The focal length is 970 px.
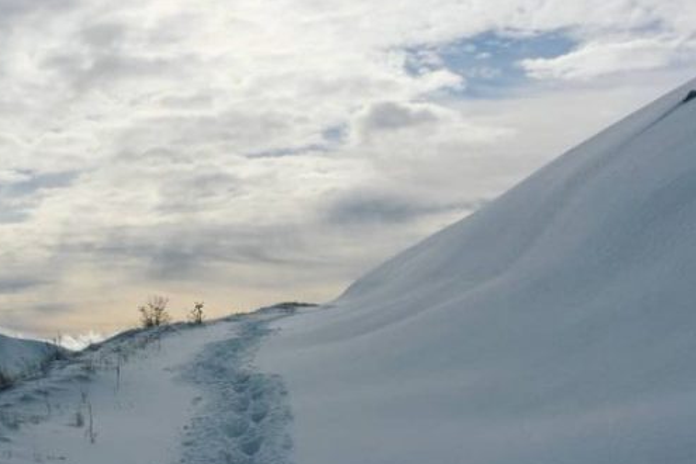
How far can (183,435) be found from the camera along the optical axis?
942 cm

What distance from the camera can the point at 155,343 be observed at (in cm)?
1692

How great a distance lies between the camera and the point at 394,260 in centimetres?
2391

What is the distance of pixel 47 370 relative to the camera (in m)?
14.3

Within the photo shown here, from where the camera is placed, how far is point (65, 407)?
10720mm

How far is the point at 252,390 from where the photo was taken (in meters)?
11.4

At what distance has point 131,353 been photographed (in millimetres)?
15424

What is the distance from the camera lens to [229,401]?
1092cm

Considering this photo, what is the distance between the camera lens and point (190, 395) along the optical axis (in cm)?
1158
